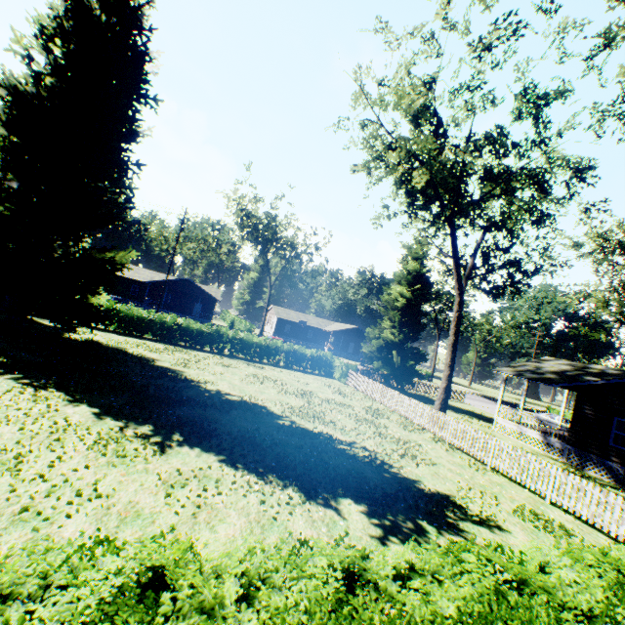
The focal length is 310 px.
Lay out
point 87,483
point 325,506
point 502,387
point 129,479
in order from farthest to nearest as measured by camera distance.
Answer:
point 502,387
point 325,506
point 129,479
point 87,483

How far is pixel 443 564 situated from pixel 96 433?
27.6ft

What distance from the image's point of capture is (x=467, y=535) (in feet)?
25.8

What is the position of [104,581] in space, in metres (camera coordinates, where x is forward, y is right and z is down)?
(2.47, -1.64, 2.13)

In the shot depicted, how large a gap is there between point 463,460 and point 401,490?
642 centimetres

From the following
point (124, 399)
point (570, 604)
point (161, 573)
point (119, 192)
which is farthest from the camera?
point (119, 192)

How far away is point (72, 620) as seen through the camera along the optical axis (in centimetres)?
212

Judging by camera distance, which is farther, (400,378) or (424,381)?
(424,381)

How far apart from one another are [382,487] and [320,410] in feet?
24.1

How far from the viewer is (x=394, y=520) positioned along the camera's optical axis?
303 inches

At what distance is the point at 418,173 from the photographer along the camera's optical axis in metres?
16.1

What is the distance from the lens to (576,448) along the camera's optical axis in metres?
18.8

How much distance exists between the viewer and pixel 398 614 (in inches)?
110

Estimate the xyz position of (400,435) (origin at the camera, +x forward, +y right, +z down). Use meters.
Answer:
(15.70, 4.44, 6.16)

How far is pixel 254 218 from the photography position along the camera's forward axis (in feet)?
149

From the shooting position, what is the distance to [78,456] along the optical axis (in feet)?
22.7

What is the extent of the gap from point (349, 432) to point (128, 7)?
79.0ft

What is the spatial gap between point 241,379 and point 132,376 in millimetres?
6381

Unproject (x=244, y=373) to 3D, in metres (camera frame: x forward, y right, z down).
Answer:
(20.83, -4.52, 4.07)

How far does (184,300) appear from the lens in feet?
174

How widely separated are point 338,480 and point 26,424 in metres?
8.11

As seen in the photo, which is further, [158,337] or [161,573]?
[158,337]

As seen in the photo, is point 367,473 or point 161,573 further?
point 367,473
